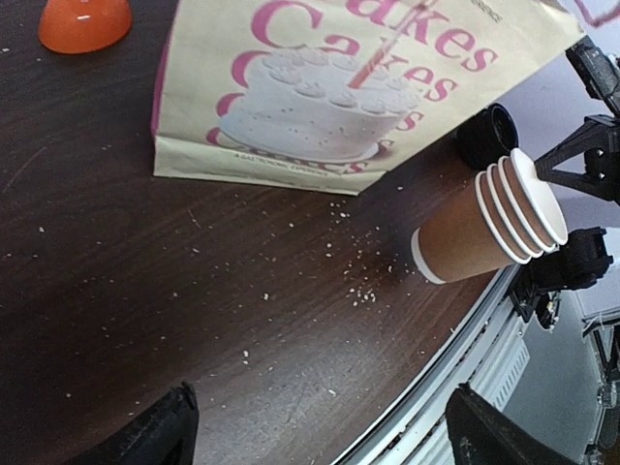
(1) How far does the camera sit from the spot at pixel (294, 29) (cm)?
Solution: 12.9 centimetres.
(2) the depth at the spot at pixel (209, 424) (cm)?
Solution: 20.8 centimetres.
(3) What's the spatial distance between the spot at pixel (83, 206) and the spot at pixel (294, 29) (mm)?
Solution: 208 millimetres.
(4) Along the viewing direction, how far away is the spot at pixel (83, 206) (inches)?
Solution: 8.4 inches.
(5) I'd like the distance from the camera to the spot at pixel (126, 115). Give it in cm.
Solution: 25.4 centimetres.
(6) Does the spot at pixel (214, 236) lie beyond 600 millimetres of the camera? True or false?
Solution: False.
